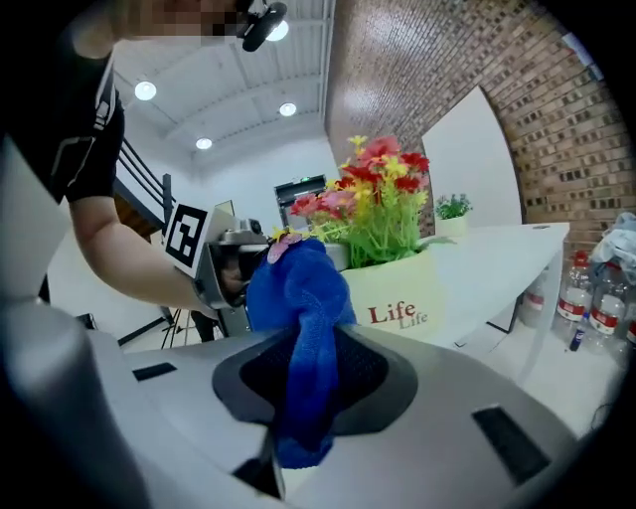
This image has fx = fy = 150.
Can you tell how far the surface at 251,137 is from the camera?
4.74 m

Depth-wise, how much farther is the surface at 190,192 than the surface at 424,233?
2.39 m

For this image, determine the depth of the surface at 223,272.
0.12 m

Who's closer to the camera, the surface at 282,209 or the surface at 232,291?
the surface at 232,291

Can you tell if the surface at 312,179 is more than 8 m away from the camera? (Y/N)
N

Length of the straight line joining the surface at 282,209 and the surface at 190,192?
3.49 m

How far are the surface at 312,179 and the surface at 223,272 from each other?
5.60 m

